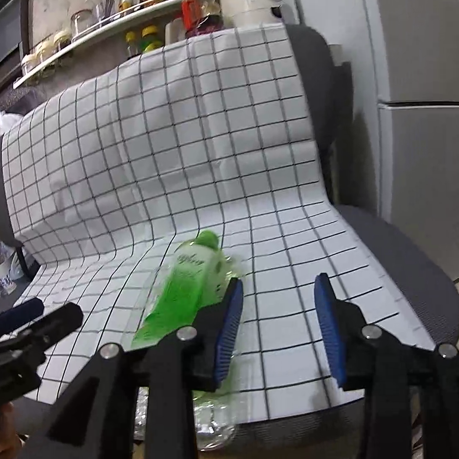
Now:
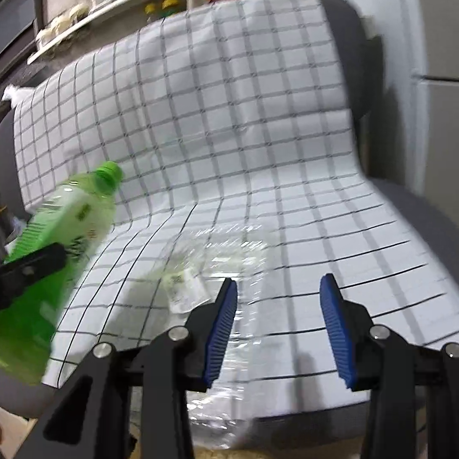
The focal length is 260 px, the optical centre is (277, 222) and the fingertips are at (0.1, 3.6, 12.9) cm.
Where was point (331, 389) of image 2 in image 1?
[299, 398]
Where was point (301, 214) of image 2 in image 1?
[271, 244]
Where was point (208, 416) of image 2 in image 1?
[198, 422]
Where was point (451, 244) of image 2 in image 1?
[410, 266]
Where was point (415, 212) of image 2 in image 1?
[375, 238]
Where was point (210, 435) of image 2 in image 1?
[202, 439]
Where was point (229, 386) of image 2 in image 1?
[212, 398]
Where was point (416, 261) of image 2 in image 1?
[375, 283]
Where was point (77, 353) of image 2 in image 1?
[72, 375]
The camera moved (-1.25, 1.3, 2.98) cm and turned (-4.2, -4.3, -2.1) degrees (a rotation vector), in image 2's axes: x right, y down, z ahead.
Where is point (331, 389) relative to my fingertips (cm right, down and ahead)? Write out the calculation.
In image 1: (299, 398)
Lens distortion: too large to triangulate
Depth ~ 14.5 cm
Right of the camera ~ 3.6 cm
Down from the camera ~ 11.2 cm
From the fingertips = (right, down, depth) - fingertips = (3.6, 11.2, 14.5) - (0.1, 3.6, 12.9) = (3.5, 7.6, 1.6) cm
Would closing now pinch that exact spot? no
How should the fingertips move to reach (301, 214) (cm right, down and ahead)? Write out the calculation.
In image 1: (271, 244)
Lens distortion: small
With the camera's turn undone = (271, 244) rotated by (4.2, 4.3, 2.1) degrees = (290, 225)
Shift in x = 290 - 301 = -11 px
Pixels from centre = 290 - 277 = 13 px
Depth = (focal length * move right - pixels from centre * move ahead) / shift = (260 * (-1.25) - 13 * 2.98) / (-11) = (-325 - 38.74) / (-11) = -363.74 / (-11) = 33.1 cm
Right of the camera = (x - centre x) * depth / focal length = (301 - 277) * 33.1 / 260 = 3.1 cm
Down from the camera = (y - centre y) * depth / focal length = (214 - 222) * 33.1 / 260 = -1.0 cm
From the fingertips = (right, down, depth) - fingertips = (3.1, -1.0, 33.1) - (0.1, 3.6, 12.9) = (3.0, -4.6, 20.2) cm
Would closing now pinch that exact spot? no
